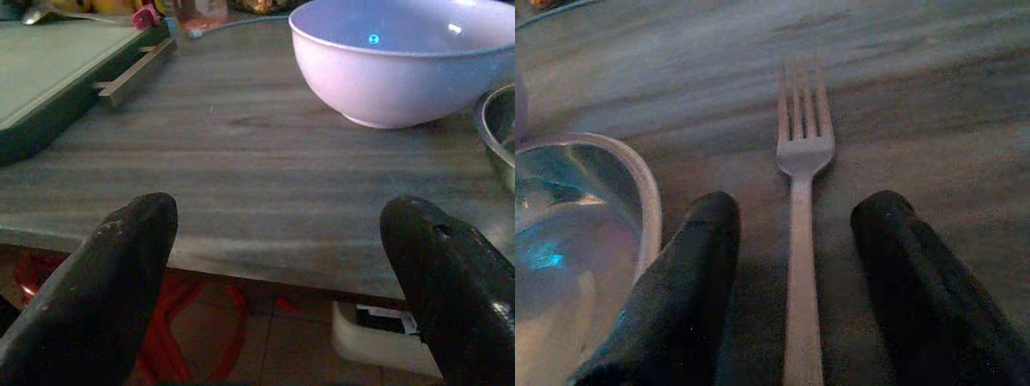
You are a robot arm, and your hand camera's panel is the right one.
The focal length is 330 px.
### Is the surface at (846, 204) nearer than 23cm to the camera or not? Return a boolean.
True

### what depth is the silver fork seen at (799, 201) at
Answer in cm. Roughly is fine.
11cm

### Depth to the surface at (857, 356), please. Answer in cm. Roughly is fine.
8cm

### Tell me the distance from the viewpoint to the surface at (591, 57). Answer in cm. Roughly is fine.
25cm

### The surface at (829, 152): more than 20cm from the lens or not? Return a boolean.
False

